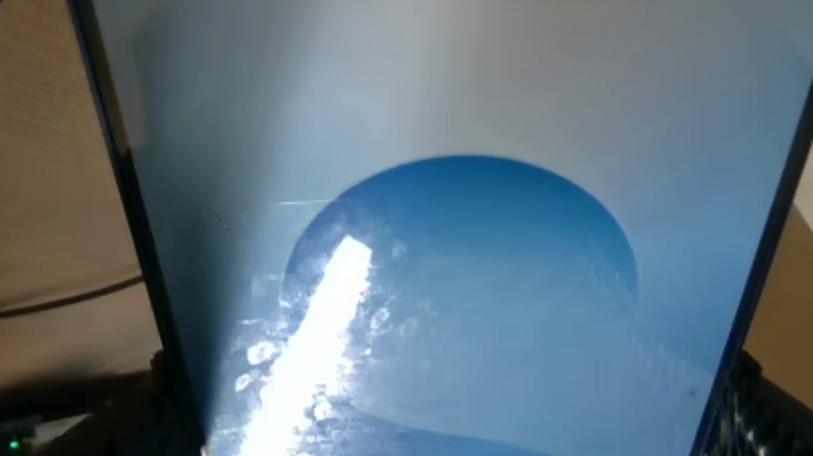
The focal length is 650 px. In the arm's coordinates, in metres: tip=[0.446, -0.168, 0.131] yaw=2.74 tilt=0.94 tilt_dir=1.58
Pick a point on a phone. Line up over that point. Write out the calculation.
Phone: at (461, 79)
Spot straight below the gripper: (453, 406)
Error right in the image ~ 0.017 m
Error up in the image ~ 0.040 m
Image right, in the arm's axes = (cos(yaw), sin(yaw)) = (cos(2.74), sin(2.74)) = (-0.920, 0.391)
Image up, in the arm's axes = (-sin(yaw), cos(yaw)) = (-0.391, -0.920)
Move = error right * image right + error up * image up = 0.017 * (-0.920, 0.391) + 0.040 * (-0.391, -0.920) = (-0.031, -0.030) m
Goal = tip + move = (0.446, -0.168) + (-0.031, -0.030) = (0.415, -0.198) m
Length of the move = sqrt((-0.031)**2 + (-0.030)**2) = 0.043 m
Already lined up (within 0.02 m)? 0.043 >= 0.02, so no
